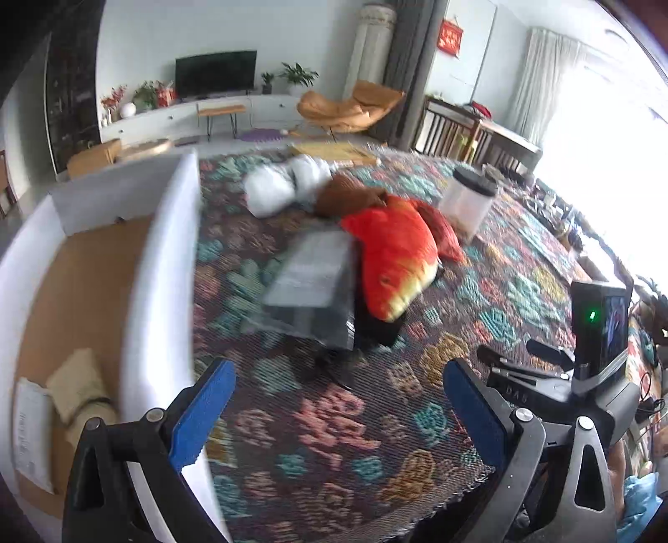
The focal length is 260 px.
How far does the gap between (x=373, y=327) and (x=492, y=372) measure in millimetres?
115

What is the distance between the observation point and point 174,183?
0.741 ft

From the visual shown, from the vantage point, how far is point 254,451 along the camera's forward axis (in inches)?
6.55

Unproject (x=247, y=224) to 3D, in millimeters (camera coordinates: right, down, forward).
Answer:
(-132, -90, 352)

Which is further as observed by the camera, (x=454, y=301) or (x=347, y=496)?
(x=454, y=301)

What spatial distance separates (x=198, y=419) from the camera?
74 millimetres

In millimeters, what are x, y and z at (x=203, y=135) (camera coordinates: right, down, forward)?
(-1394, -1566, 2066)

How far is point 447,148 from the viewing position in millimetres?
2069

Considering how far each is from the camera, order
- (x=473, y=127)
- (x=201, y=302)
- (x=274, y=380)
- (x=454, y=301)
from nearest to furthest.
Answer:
(x=274, y=380) < (x=201, y=302) < (x=454, y=301) < (x=473, y=127)

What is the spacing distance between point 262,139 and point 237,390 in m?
2.435

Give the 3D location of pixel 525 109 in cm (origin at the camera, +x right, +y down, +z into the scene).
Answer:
(239.7, -227.0, 201.2)

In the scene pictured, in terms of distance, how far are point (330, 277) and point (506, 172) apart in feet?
3.980

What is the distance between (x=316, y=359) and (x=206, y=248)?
0.678ft

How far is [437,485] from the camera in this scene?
16.3cm

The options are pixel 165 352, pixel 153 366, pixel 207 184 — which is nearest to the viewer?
pixel 153 366

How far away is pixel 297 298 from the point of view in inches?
9.09

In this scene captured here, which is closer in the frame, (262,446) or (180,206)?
(262,446)

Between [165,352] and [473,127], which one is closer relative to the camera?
[165,352]

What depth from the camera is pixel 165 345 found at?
14.4 centimetres

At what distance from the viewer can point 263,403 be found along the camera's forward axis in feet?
0.643

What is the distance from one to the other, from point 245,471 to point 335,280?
18.8 centimetres

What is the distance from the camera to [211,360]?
0.695 ft

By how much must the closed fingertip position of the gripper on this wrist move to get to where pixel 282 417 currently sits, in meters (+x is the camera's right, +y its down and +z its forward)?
(-0.046, 0.073, 0.061)

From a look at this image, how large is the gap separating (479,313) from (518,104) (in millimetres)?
3682

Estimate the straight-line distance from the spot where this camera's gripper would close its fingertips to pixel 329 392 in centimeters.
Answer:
10.2

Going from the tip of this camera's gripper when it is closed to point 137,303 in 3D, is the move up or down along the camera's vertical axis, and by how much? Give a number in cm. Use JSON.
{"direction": "up", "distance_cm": 2.5}

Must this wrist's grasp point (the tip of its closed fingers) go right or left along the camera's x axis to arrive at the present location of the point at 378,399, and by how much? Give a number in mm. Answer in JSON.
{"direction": "right", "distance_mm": 37}
